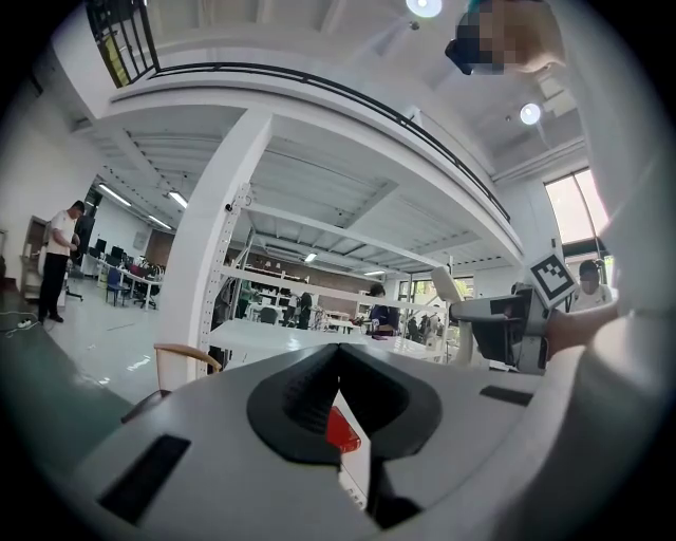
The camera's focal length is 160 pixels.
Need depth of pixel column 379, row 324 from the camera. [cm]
Maybe 198.2 cm.
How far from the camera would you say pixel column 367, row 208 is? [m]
Maybe 2.301 m.
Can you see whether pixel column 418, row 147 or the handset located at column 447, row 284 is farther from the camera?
Farther: pixel column 418, row 147
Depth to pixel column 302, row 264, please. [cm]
I'd say 488.9 cm.
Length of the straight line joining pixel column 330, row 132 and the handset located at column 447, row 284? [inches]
I'd say 55.2 in.
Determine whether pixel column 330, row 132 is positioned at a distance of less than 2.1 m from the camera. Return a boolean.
True
